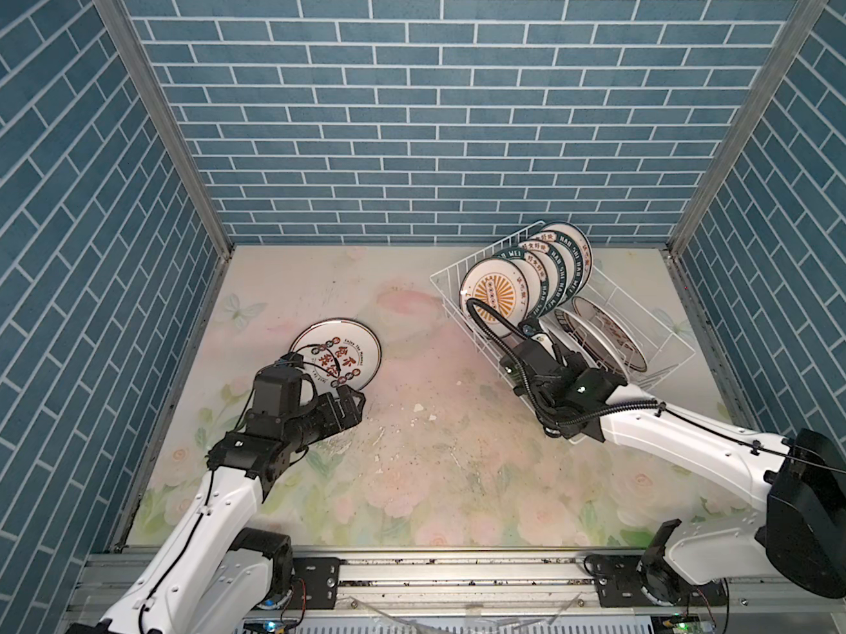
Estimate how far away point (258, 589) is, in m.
0.615
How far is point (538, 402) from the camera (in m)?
0.626
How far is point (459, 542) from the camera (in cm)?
79.8
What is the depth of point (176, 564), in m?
0.458
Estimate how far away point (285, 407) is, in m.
0.651
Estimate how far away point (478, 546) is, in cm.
79.4
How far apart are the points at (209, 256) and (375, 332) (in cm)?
50.7
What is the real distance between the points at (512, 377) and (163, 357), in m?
0.759
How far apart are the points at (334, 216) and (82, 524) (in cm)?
77.9
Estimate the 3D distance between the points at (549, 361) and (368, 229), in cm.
72.1
